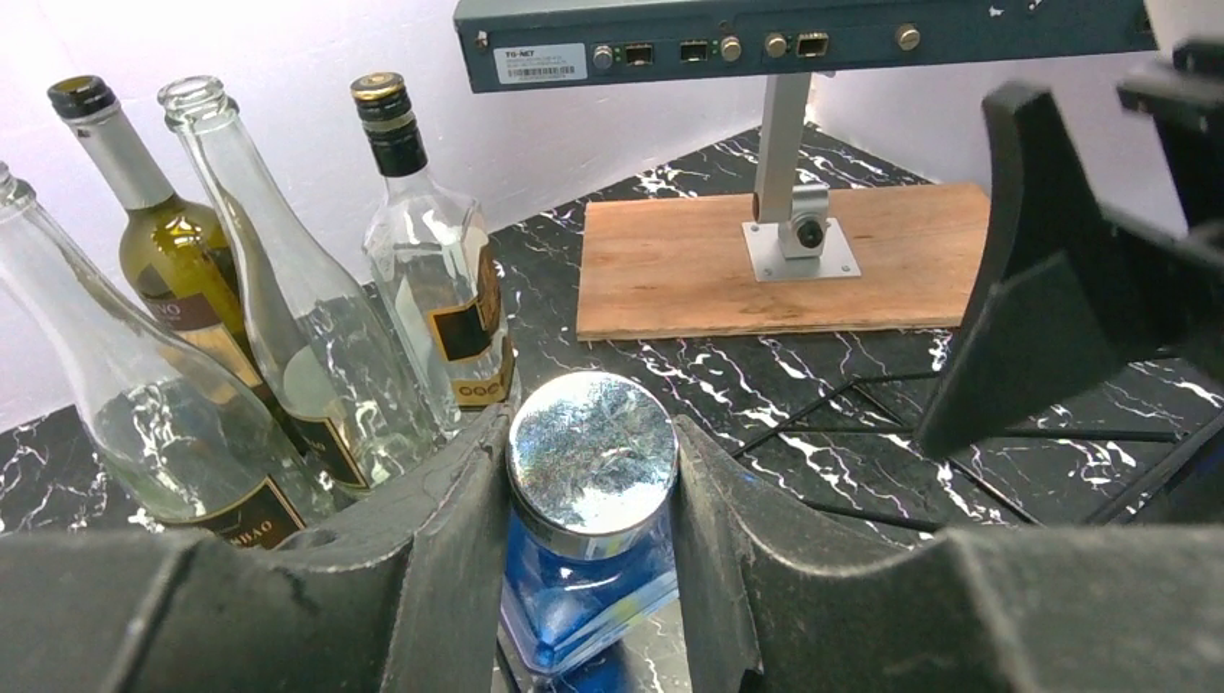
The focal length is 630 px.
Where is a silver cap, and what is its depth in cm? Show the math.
Pixel: (592, 433)
Edges: (593, 371), (593, 559)
Size in the image = 559 - 371 = 188 px
Actual size ≈ 3.8 cm
Distance from the camera = focal length · actual size / size in the image = 630 · 3.8 / 188 = 12.7 cm
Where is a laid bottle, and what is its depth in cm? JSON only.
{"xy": [197, 454], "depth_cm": 33.0}
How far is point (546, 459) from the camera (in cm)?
12.4
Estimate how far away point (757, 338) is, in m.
0.565
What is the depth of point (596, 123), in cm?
72.7
